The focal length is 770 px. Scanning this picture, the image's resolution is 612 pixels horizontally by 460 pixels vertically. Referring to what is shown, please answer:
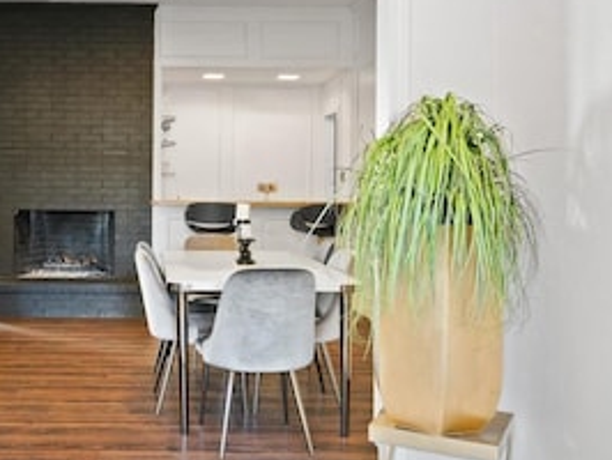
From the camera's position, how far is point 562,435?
90.3 inches

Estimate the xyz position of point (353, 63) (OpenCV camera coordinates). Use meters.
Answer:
(0.35, -1.40, 6.58)

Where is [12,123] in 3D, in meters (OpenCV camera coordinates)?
(-2.55, -0.93, 6.32)

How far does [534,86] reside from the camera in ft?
7.74

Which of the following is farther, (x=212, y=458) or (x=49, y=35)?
(x=49, y=35)

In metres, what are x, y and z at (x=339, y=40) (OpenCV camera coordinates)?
(0.24, -1.59, 6.56)

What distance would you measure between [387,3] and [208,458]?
1991mm

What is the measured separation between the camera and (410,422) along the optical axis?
210 cm

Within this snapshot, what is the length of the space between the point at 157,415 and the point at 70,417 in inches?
17.3

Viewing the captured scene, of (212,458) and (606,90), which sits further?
(212,458)

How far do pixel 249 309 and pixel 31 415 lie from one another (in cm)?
129

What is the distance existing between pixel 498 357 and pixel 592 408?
258 millimetres

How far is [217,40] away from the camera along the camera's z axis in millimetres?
6437

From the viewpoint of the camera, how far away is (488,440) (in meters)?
2.09

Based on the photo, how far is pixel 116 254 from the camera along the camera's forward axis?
21.6 feet

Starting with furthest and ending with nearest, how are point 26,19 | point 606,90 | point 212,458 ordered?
point 26,19 > point 212,458 > point 606,90

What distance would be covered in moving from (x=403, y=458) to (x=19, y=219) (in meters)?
4.78

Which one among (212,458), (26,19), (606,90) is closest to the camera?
(606,90)

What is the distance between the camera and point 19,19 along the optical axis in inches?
247

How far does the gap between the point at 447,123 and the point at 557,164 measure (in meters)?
0.47

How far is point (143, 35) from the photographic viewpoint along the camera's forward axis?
650 cm

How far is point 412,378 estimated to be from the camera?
206 cm
